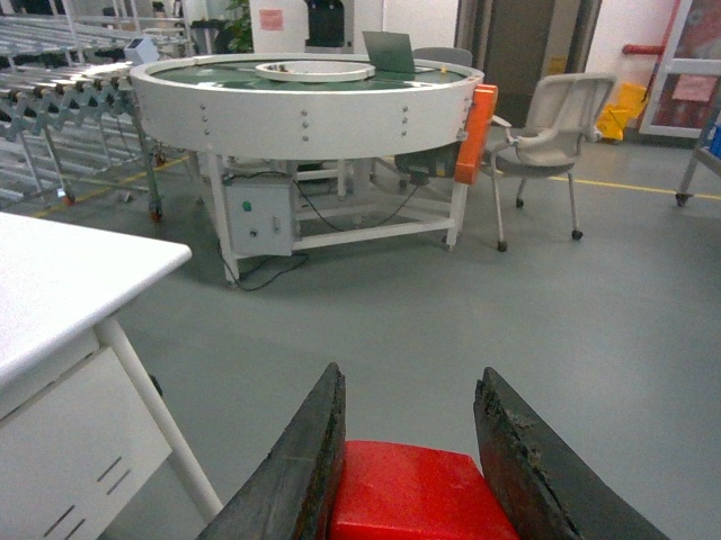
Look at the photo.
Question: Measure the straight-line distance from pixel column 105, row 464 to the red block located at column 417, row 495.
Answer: ~0.841 m

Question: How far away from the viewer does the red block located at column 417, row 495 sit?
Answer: The camera is 0.078 m from the red block located at column 417, row 495.

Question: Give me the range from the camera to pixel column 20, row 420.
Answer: The depth is 0.633 m.

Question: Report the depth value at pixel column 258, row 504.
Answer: It's roughly 0.063 m from the lens.

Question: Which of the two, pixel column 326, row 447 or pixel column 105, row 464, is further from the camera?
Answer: Probably pixel column 105, row 464.

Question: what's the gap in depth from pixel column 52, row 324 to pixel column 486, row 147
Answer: My estimate is 1.884 m.

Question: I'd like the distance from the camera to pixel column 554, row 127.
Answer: Close to 2.106 m.

